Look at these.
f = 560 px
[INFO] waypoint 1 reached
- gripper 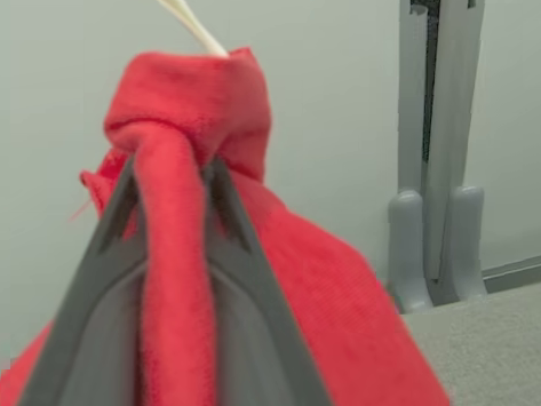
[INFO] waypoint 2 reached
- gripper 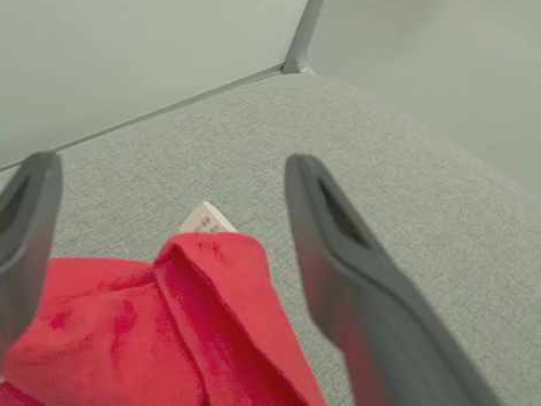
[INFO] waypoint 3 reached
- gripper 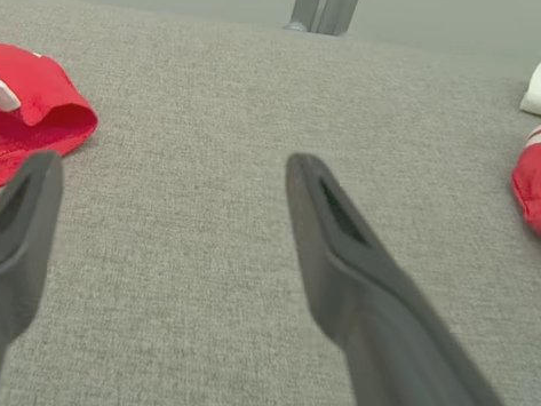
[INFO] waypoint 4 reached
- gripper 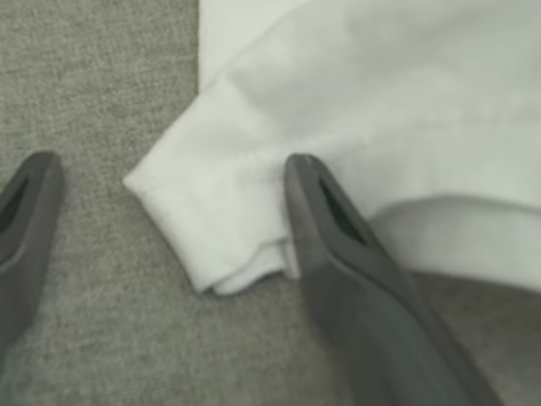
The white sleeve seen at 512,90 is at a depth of 8.3 centimetres.
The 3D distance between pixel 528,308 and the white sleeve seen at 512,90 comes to 4.0 centimetres.
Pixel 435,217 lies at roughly 8.5 centimetres from the camera.
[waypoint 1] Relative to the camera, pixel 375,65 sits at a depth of 61.1 centimetres.
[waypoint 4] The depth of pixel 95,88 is 10.1 centimetres.
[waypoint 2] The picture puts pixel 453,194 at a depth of 50.1 centimetres.
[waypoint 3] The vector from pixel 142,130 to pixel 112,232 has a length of 7.2 centimetres.
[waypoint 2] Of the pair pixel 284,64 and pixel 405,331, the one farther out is pixel 284,64.
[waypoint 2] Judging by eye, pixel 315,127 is 51.1 centimetres from the camera.
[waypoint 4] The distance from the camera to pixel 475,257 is 8.0 centimetres.
